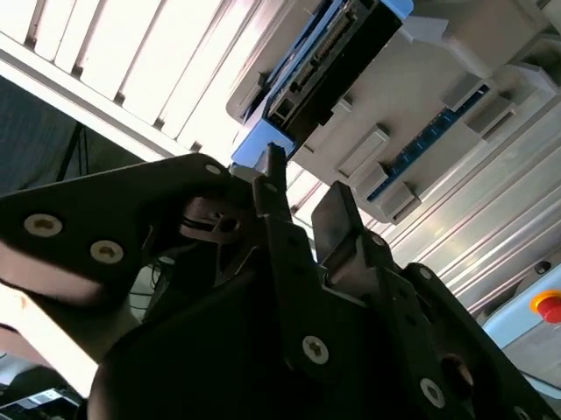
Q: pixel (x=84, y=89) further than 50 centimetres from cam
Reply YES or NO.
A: NO
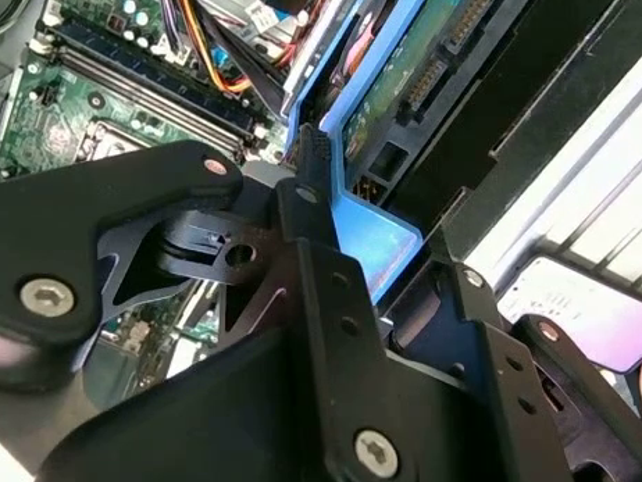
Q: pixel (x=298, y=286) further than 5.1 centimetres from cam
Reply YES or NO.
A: YES
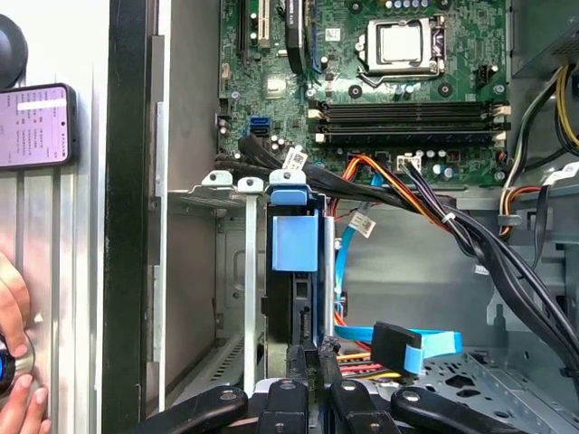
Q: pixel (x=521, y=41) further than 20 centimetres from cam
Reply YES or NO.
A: YES
